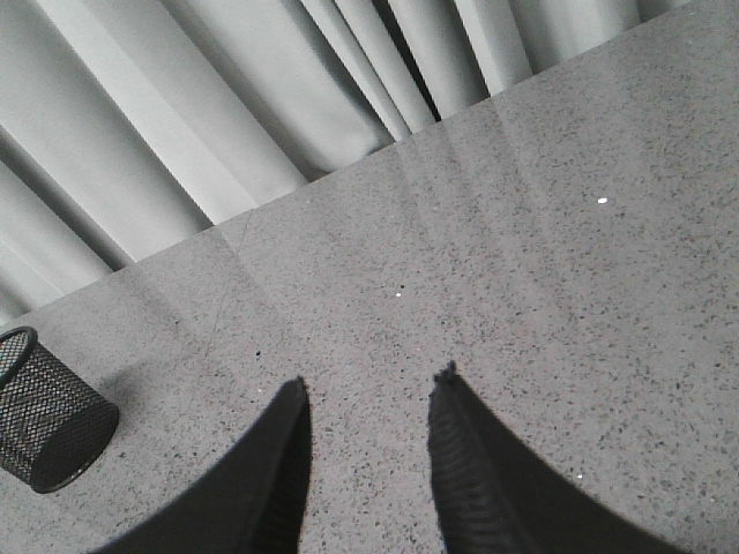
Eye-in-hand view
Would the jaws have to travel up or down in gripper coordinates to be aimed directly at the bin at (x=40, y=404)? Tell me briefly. It's down in the gripper's frame.
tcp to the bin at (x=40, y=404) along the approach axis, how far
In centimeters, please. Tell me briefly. Roughly 26.5 centimetres ahead of the tips.
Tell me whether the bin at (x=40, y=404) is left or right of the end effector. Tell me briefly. left
